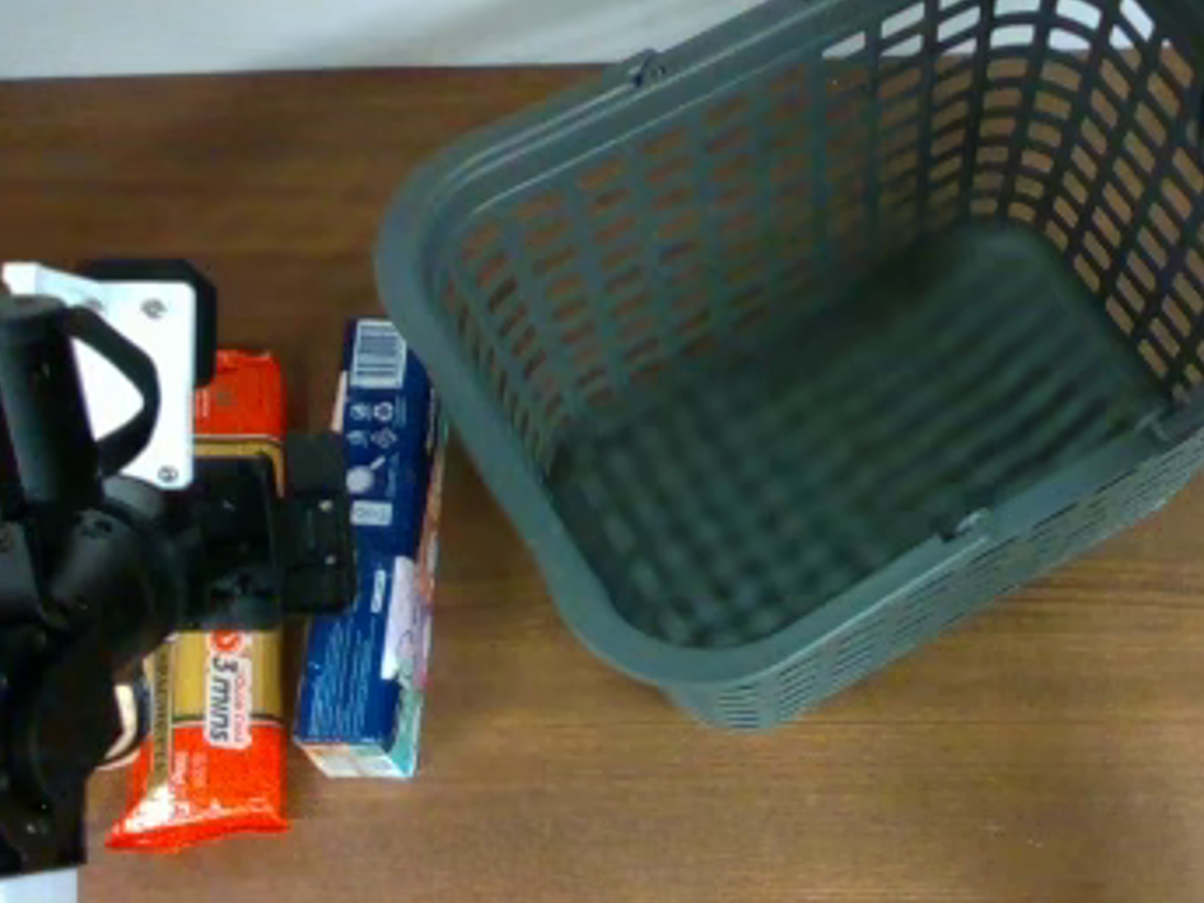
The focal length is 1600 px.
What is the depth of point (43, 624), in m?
0.419
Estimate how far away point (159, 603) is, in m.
0.512
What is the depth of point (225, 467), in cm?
55.3
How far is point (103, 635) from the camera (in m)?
0.441
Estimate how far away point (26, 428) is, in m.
0.445
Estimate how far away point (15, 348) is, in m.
0.440
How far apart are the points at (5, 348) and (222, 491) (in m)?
0.125
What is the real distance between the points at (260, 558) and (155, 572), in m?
0.054
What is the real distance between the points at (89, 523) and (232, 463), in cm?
6.3
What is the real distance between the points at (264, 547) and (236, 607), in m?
0.025
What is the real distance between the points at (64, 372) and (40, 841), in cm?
13.5
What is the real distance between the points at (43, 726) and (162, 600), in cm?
11.8
